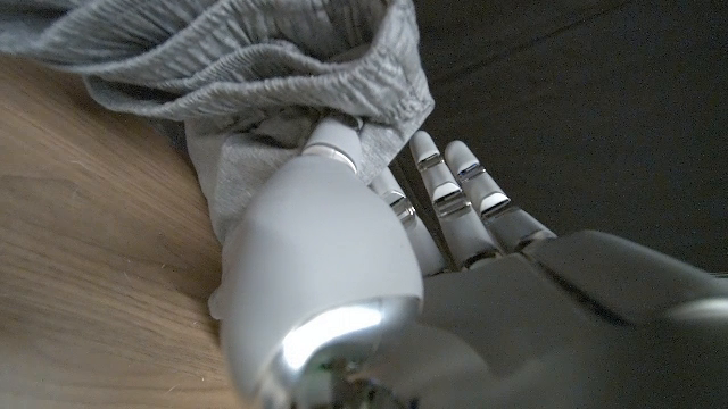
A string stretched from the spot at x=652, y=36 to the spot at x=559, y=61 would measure 9.0 centimetres.
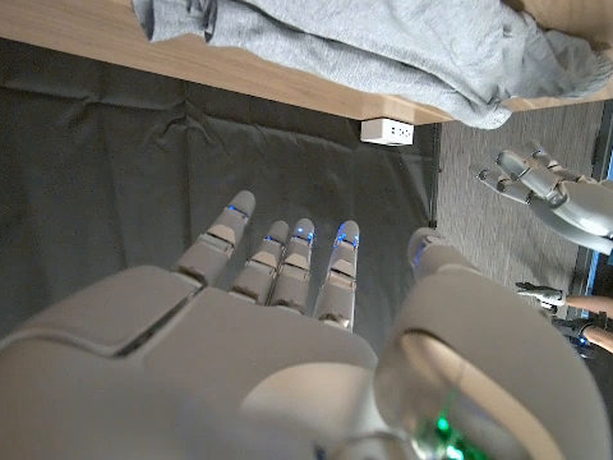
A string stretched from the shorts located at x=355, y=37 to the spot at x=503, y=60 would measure 17.0 centimetres.
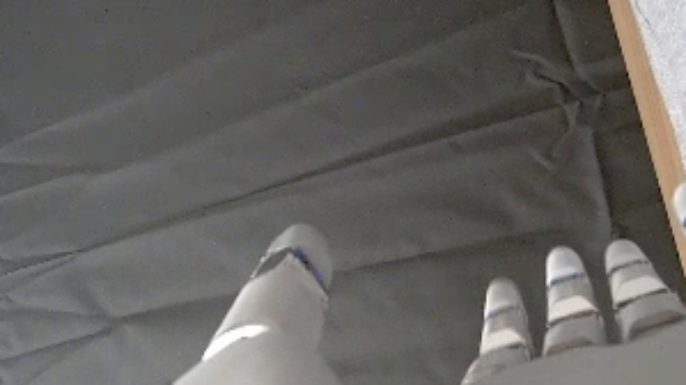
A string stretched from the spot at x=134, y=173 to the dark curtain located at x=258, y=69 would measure 18.6 centimetres.
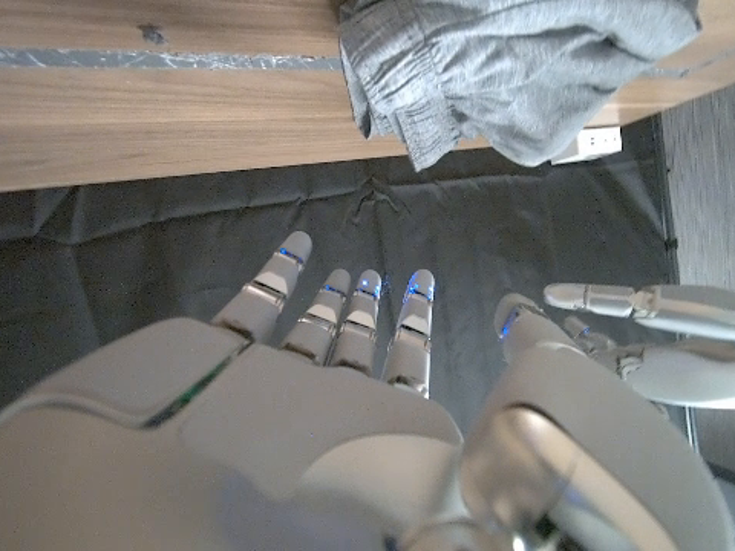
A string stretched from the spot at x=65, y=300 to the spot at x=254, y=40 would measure 38.6 centimetres.
